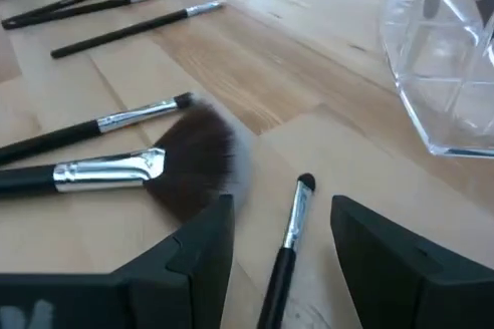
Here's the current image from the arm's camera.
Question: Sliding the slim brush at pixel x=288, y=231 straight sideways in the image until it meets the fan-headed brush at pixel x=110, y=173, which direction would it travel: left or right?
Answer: Left

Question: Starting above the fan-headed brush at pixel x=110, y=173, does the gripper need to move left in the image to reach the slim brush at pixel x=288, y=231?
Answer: No

